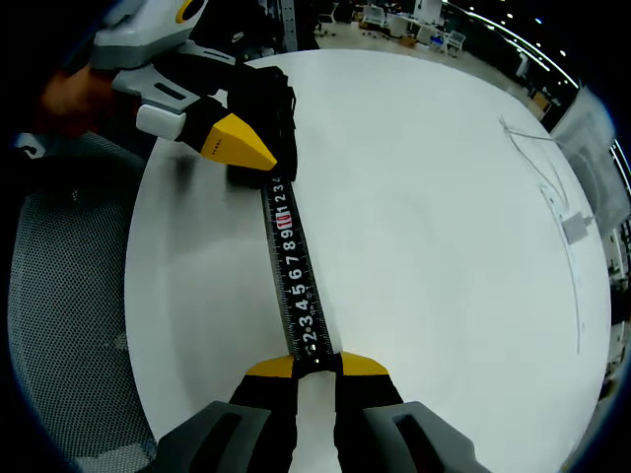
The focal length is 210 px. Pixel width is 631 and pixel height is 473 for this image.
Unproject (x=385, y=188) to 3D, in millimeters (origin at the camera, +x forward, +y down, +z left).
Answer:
(162, -51, -55)

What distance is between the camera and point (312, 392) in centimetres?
11.3

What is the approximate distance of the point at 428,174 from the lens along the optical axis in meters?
0.168

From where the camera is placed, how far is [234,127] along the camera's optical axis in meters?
0.107

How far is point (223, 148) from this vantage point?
0.111 metres

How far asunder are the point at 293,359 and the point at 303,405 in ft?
0.164

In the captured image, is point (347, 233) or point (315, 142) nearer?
point (347, 233)

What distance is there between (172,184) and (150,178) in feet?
0.159

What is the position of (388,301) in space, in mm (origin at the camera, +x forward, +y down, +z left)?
(132, 34, -48)

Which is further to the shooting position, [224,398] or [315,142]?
[315,142]

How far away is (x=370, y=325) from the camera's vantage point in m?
0.127

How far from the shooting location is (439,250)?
0.472 feet

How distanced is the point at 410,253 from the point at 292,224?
0.087 metres

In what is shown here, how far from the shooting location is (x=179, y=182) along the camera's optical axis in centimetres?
16.9

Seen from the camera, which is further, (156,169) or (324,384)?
(156,169)

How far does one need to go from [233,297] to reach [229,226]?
55mm

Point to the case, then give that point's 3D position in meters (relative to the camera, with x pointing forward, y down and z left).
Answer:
[261, 109], at (0.118, -0.098, 0.039)

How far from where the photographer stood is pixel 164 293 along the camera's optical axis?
0.133 m
